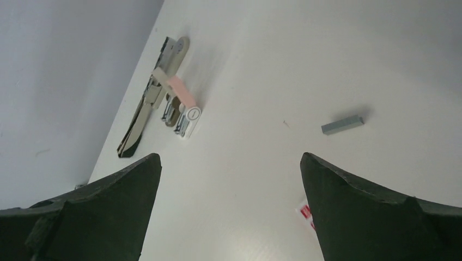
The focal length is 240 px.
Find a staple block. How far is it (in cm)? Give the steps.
Location: (352, 122)
Endpoints: (322, 130), (362, 119)
Apparent size = √((362 - 322)² + (130 - 119)²) = 41 px
Physical size ≈ 3.8 cm
Depth = focal length × physical size / apparent size = 240 × 3.8 / 41 = 22.2 cm
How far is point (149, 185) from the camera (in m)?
0.127
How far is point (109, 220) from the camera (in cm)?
8.6
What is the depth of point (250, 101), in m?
0.314
